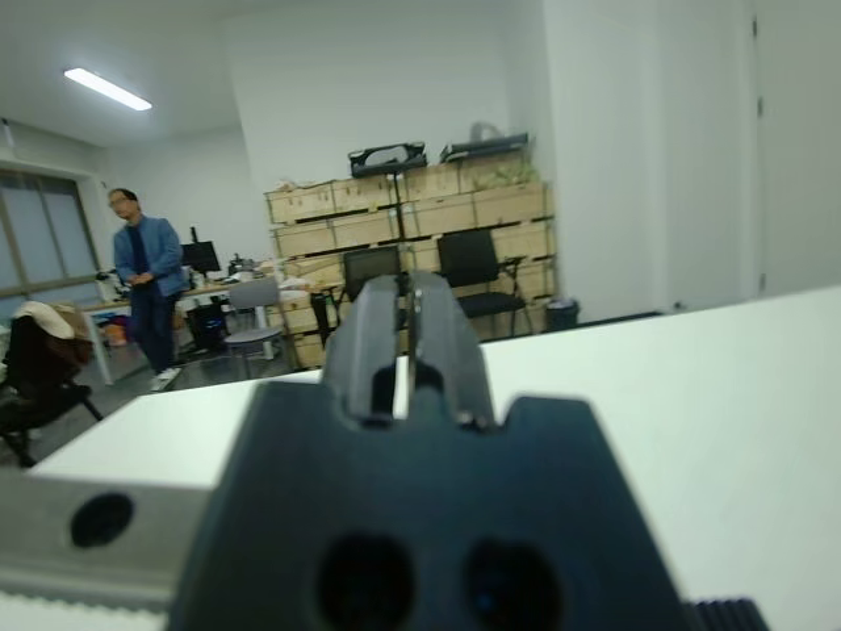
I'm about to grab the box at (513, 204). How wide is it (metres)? 0.25 m
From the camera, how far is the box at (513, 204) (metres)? 2.91 m
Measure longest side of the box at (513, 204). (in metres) 0.48 m
